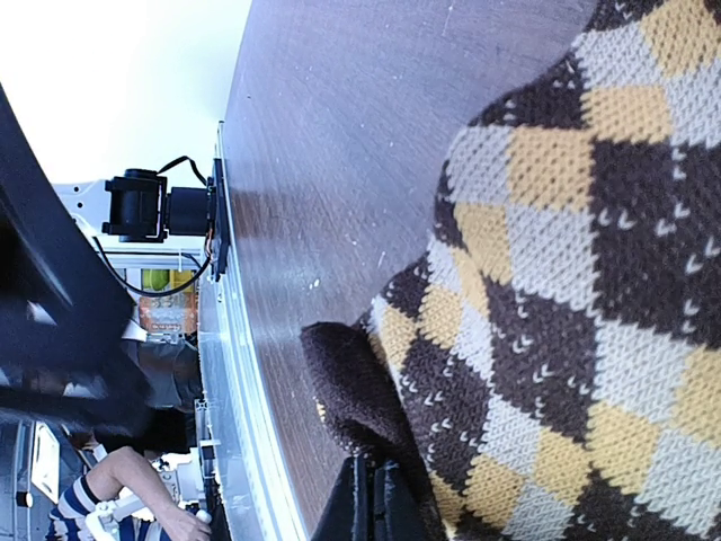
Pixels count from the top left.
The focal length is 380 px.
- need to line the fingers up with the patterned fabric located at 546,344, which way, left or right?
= right
